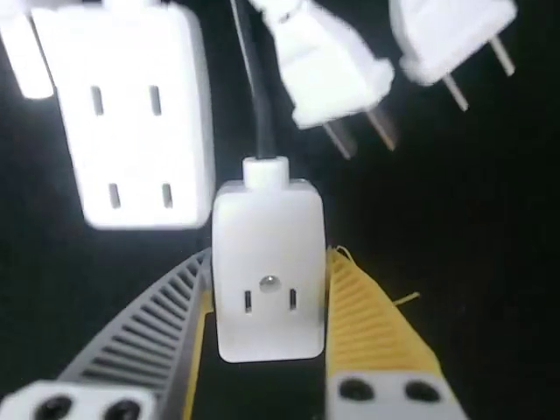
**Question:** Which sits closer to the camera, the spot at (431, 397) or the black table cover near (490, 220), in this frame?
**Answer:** The spot at (431, 397).

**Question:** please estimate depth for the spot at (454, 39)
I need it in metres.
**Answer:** 0.080 m.

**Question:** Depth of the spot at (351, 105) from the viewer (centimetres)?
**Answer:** 8.2 cm.

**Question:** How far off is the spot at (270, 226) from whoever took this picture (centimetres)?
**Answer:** 10.3 cm.

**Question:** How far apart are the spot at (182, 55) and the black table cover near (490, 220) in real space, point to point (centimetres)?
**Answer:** 9.5 cm.

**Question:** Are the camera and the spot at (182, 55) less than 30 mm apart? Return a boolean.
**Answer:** False

